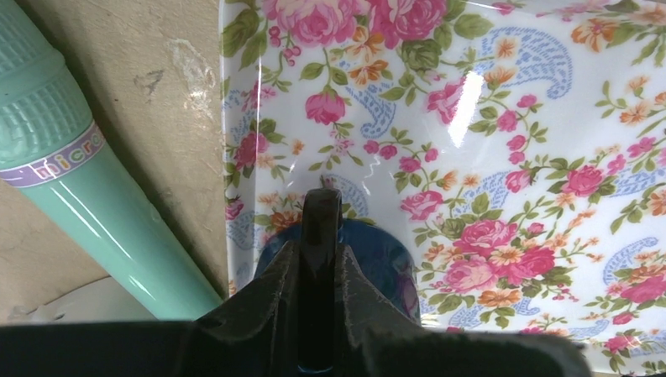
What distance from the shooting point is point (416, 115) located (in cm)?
14.3

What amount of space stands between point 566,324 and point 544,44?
19.3 centimetres

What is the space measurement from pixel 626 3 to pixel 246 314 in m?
0.15

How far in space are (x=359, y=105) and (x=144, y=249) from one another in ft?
0.37

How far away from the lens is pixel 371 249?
0.556ft

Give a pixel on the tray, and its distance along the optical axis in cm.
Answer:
(523, 111), 14.0 cm

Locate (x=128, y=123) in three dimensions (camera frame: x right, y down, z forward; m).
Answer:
(-0.086, -0.028, 0.153)

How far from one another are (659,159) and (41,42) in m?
0.24

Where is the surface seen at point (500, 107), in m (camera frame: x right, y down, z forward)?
(0.066, -0.032, 0.139)

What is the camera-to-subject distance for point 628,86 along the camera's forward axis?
13.3cm

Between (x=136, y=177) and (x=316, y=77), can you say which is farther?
(x=136, y=177)

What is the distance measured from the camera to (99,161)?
13.6 centimetres

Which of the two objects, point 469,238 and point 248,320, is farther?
point 469,238

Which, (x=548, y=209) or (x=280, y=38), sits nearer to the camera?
(x=280, y=38)

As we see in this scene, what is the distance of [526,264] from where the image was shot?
0.20 metres

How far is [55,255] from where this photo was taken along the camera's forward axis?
21.1cm

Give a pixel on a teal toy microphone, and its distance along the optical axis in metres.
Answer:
(78, 179), 0.131 metres

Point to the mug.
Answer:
(380, 262)

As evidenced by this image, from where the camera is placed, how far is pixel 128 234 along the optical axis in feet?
0.50

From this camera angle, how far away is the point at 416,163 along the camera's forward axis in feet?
0.51
